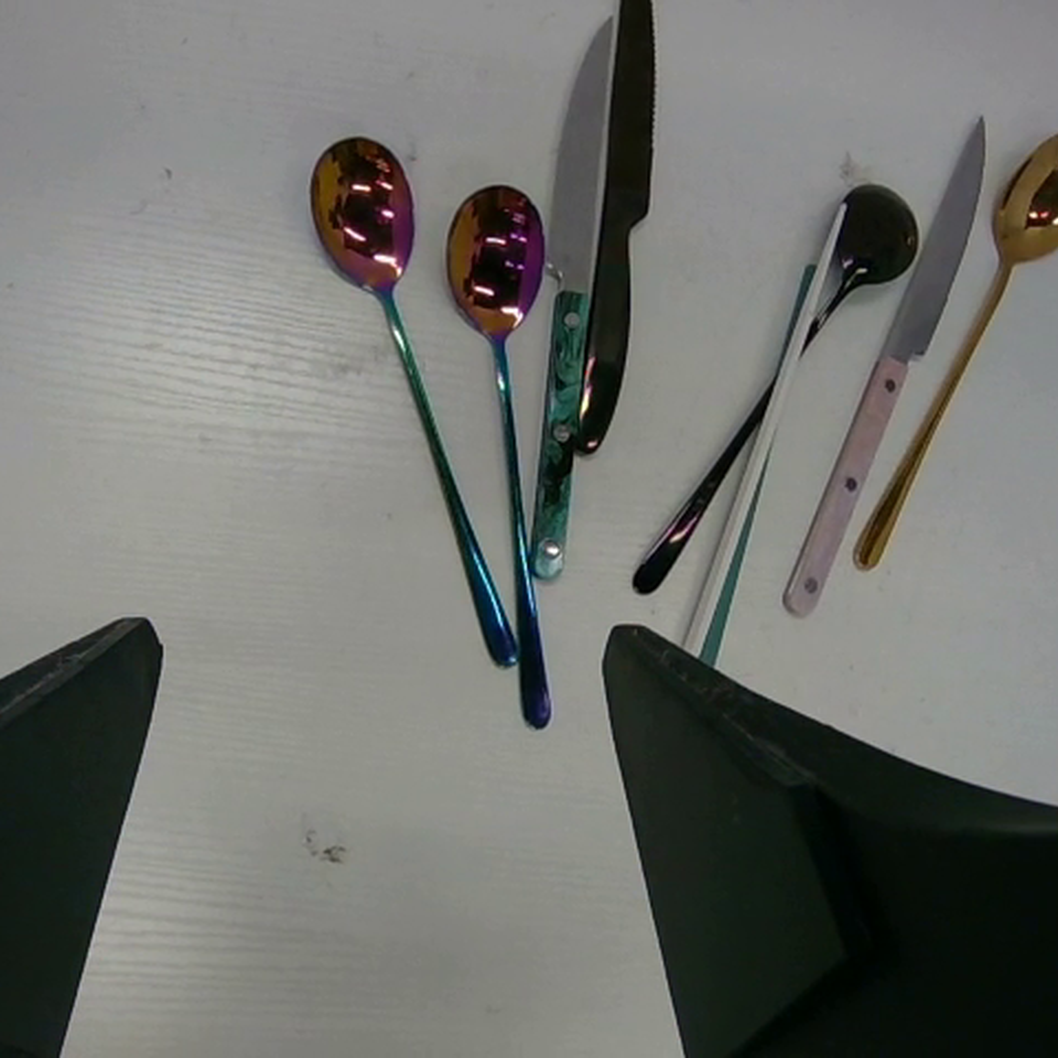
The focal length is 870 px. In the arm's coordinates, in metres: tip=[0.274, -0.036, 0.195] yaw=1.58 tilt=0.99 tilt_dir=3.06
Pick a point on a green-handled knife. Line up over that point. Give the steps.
Green-handled knife: pixel (576, 210)
Going straight down, the gripper lands at: (329, 632)
Gap right in the picture ≈ 0.096 m
Gap up in the picture ≈ 0.170 m
Picture right, in the arm's axes = (cos(yaw), sin(yaw)) = (cos(1.58), sin(1.58)) = (-0.009, 1.000)
Picture up, in the arm's axes = (-sin(yaw), cos(yaw)) = (-1.000, -0.009)
Move = gap right × picture right + gap up × picture up = 0.096 × (-0.009, 1.000) + 0.170 × (-1.000, -0.009) = (-0.171, 0.094) m
Target = tip + move = (0.274, -0.036) + (-0.171, 0.094) = (0.103, 0.058) m
Distance to move = √((-0.171)² + 0.094²) = 0.195 m
Lined up before the move (within 0.02 m)? 0.195 ≥ 0.02, so no
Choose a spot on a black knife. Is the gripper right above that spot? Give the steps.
Black knife: pixel (633, 71)
Going straight down, the gripper lands at: (329, 632)
Gap right in the picture ≈ 0.120 m
Gap up in the picture ≈ 0.230 m
Picture right, in the arm's axes = (cos(yaw), sin(yaw)) = (cos(1.58), sin(1.58)) = (-0.009, 1.000)
Picture up, in the arm's axes = (-sin(yaw), cos(yaw)) = (-1.000, -0.009)
Move = gap right × picture right + gap up × picture up = 0.120 × (-0.009, 1.000) + 0.230 × (-1.000, -0.009) = (-0.231, 0.118) m
Target = tip + move = (0.274, -0.036) + (-0.231, 0.118) = (0.043, 0.082) m
Distance to move = √((-0.231)² + 0.118²) = 0.259 m
Lined up (within 0.02 m)? 0.259 ≥ 0.02, so no
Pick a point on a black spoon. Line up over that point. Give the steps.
Black spoon: pixel (878, 236)
Going straight down, the gripper lands at: (329, 632)
Gap right in the picture ≈ 0.223 m
Gap up in the picture ≈ 0.164 m
Picture right, in the arm's axes = (cos(yaw), sin(yaw)) = (cos(1.58), sin(1.58)) = (-0.009, 1.000)
Picture up, in the arm's axes = (-sin(yaw), cos(yaw)) = (-1.000, -0.009)
Move = gap right × picture right + gap up × picture up = 0.223 × (-0.009, 1.000) + 0.164 × (-1.000, -0.009) = (-0.166, 0.222) m
Target = tip + move = (0.274, -0.036) + (-0.166, 0.222) = (0.108, 0.186) m
Distance to move = √((-0.166)² + 0.222²) = 0.277 m
Lined up before the move (within 0.02 m)? 0.277 ≥ 0.02, so no
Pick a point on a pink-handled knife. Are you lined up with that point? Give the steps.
Pink-handled knife: pixel (929, 292)
Going straight down, the gripper lands at: (329, 632)
Gap right in the picture ≈ 0.252 m
Gap up in the picture ≈ 0.146 m
Picture right, in the arm's axes = (cos(yaw), sin(yaw)) = (cos(1.58), sin(1.58)) = (-0.009, 1.000)
Picture up, in the arm's axes = (-sin(yaw), cos(yaw)) = (-1.000, -0.009)
Move = gap right × picture right + gap up × picture up = 0.252 × (-0.009, 1.000) + 0.146 × (-1.000, -0.009) = (-0.148, 0.251) m
Target = tip + move = (0.274, -0.036) + (-0.148, 0.251) = (0.126, 0.215) m
Distance to move = √((-0.148)² + 0.251²) = 0.291 m
Lined up (within 0.02 m)? 0.291 ≥ 0.02, so no
